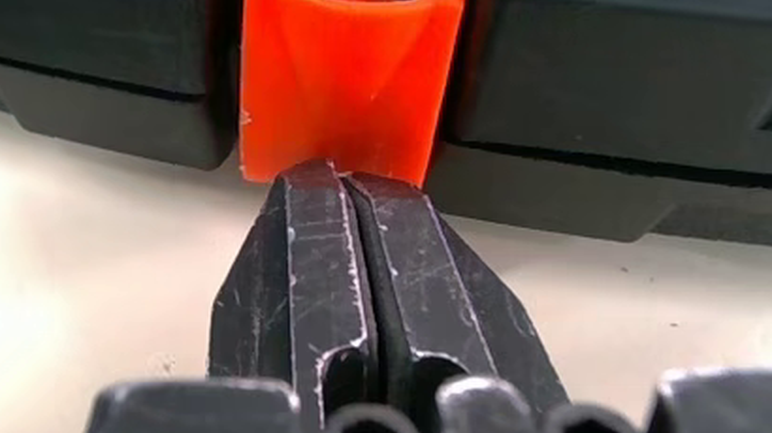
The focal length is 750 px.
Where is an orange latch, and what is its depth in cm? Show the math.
Pixel: (343, 68)
Endpoints: (244, 59), (444, 87)
Apparent size = sqrt((444 - 244)**2 + (87 - 59)**2) = 202 px
Real size ~ 2.5 cm
Distance = focal length * real size / apparent size = 750 * 2.5 / 202 = 9.3 cm
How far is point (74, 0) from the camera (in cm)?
10.0
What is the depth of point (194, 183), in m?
0.137
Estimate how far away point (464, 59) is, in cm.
9.5
